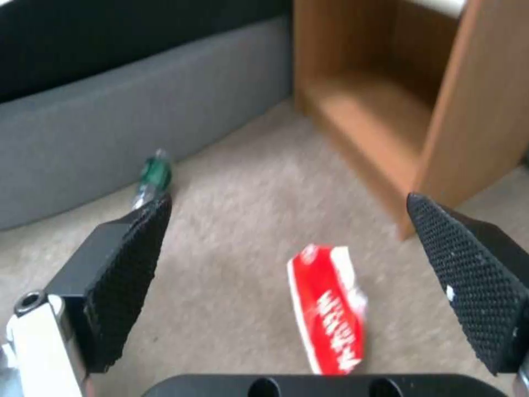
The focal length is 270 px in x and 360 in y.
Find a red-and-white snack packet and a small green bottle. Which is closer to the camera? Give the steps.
Red-and-white snack packet: at (329, 309), depth ≈ 37.0 cm
Small green bottle: at (152, 177), depth ≈ 54.1 cm
Compare the depths: 37.0 < 54.1
Closer to the camera: red-and-white snack packet
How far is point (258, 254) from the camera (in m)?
0.488
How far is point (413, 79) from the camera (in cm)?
65.3
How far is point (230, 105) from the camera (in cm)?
63.7
